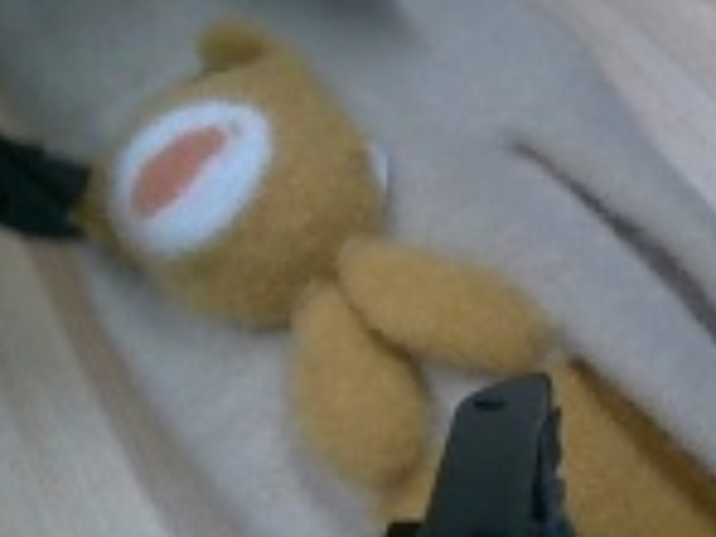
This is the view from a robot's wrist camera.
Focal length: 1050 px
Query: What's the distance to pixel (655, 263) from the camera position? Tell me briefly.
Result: 152 mm or so.
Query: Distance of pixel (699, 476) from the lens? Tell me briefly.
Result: I'd estimate 132 mm.
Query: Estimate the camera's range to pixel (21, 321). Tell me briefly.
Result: Depth: 222 mm.
